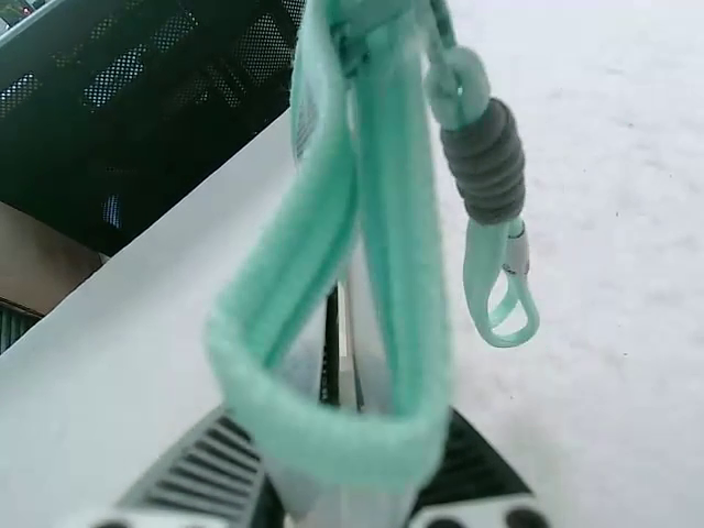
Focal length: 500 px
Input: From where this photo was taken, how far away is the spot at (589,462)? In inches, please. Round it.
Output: 7 in
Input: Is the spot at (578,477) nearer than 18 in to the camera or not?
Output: yes
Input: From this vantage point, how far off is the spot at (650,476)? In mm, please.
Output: 181 mm
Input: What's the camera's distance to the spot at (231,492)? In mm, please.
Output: 81 mm
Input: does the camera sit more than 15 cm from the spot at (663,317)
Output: yes
